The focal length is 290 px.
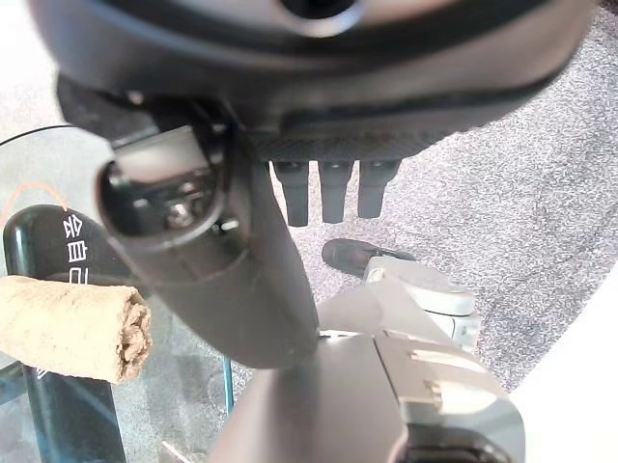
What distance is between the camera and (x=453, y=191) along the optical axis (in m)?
0.58

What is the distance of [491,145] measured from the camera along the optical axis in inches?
22.58

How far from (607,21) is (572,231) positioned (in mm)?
415

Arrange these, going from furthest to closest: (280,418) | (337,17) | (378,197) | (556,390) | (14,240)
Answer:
(556,390) > (14,240) > (378,197) > (280,418) > (337,17)

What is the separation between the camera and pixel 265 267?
0.221 ft

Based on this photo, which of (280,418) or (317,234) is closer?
(280,418)

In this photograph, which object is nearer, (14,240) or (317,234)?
(14,240)

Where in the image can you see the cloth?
[71,327]

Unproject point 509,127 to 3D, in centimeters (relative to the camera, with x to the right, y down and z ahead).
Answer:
(39.2, -22.1, 56.9)

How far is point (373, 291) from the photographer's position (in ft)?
0.54

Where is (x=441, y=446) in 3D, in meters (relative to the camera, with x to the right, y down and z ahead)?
(0.033, 0.051, 0.072)

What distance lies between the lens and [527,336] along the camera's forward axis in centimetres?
55.4

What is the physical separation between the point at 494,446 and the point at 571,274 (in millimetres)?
646

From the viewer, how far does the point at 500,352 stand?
56.2 cm

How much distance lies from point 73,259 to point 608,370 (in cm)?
88.6

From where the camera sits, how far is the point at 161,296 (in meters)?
0.07

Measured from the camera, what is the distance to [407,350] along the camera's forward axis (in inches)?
4.11

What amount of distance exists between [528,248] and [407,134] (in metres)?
0.64
